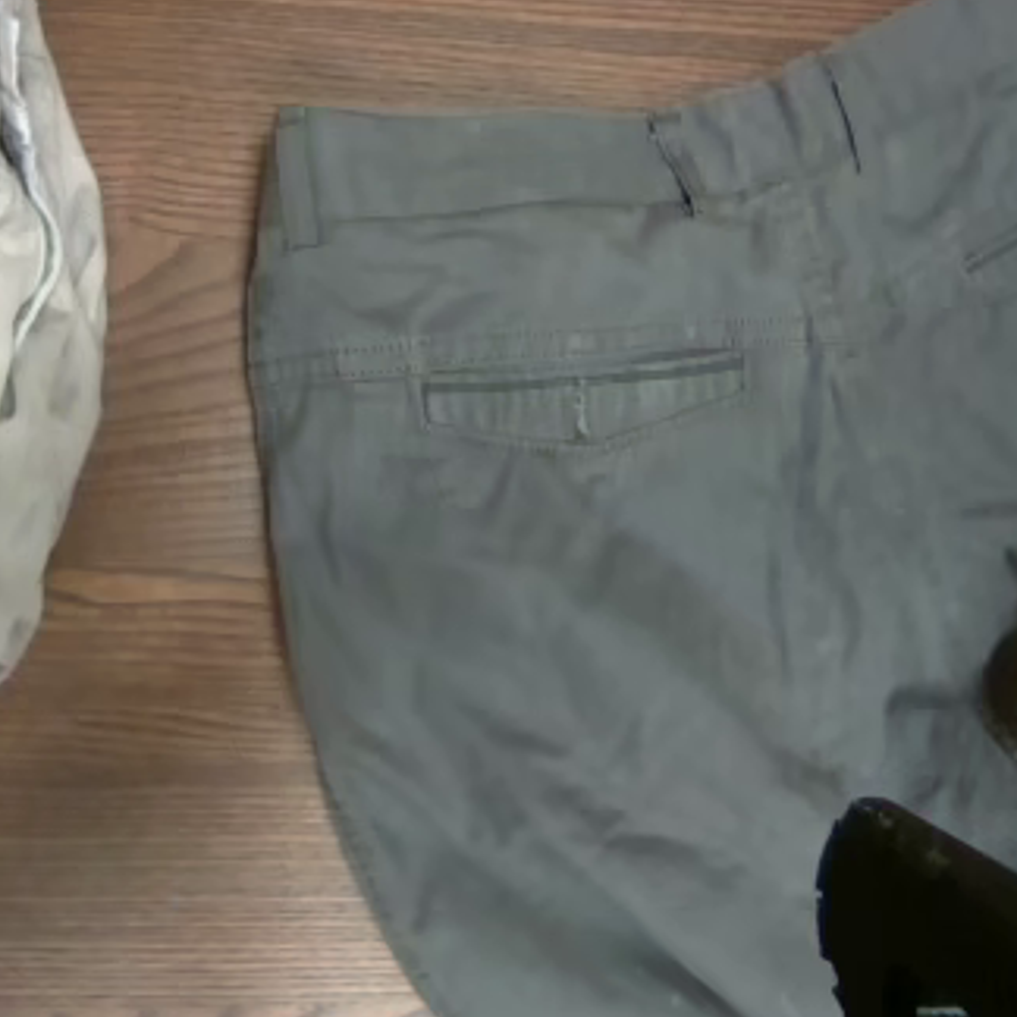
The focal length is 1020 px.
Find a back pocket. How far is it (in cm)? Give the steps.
Position in the image: (579, 406)
Edge pixels: (423, 422), (742, 387)
Size in the image = √((742 - 423)² + (422 - 387)²) = 321 px
Physical size ≈ 12.8 cm
Depth = focal length · physical size / size in the image = 1020 · 12.8 / 321 = 40.7 cm
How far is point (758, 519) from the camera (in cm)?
40.2
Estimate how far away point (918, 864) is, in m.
0.08
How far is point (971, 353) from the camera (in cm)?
41.4
